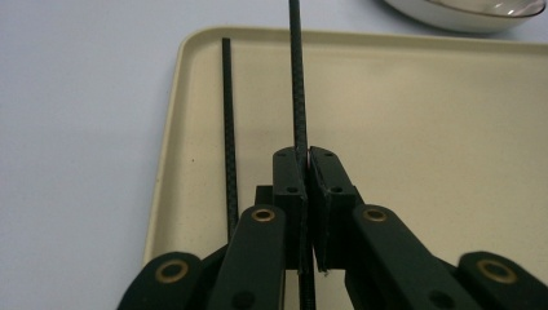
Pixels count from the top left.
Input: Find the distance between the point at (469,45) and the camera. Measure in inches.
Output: 9.4 in
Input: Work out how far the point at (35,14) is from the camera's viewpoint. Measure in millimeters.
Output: 211 mm
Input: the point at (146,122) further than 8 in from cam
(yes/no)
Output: No
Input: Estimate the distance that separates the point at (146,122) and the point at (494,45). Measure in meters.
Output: 0.288 m
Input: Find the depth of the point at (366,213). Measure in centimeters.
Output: 7.0 cm
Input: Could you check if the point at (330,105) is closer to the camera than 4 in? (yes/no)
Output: No
